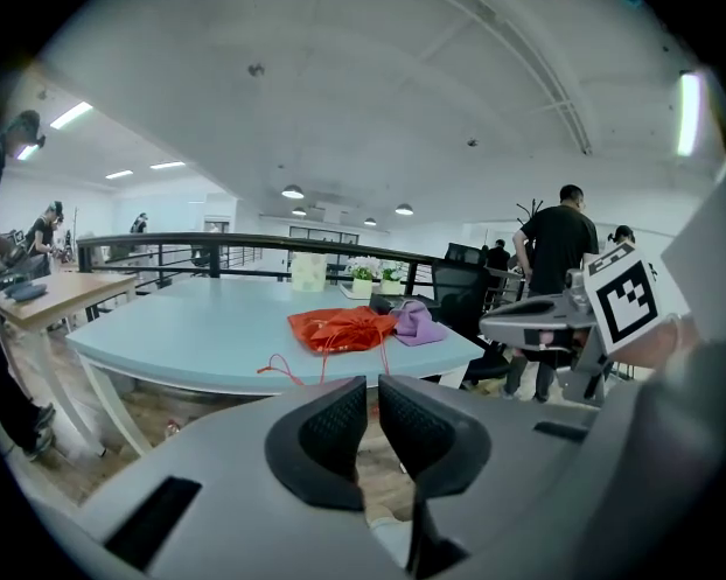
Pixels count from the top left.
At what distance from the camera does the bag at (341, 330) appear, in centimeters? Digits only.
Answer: 34
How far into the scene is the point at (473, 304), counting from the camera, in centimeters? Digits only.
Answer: 123
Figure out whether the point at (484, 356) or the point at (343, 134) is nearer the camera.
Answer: point at (484, 356)
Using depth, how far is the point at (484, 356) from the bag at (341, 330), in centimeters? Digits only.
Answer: 112
